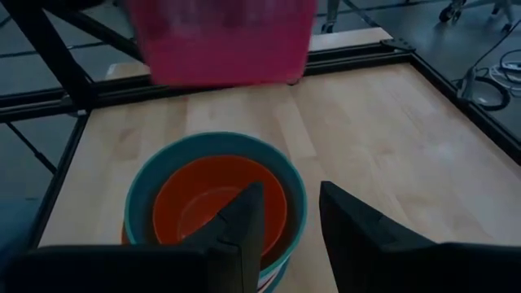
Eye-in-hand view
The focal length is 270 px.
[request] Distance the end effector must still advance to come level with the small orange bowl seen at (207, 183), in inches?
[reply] Around 6.5 in forward.
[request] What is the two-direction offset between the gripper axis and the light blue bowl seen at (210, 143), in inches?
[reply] It's 2.6 in left and 1.5 in down.
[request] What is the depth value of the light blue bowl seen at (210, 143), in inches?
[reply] 11.1 in or so.
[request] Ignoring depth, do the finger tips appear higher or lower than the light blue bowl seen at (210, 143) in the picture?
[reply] In the picture, the finger tips appear lower than the light blue bowl seen at (210, 143).
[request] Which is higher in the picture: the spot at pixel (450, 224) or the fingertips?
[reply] In the picture, the fingertips appear higher than the spot at pixel (450, 224).
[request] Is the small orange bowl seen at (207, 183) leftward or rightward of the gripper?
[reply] I'm going with left.
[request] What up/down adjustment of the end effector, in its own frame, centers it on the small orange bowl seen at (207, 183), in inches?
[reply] Move the gripper 3.3 in down.
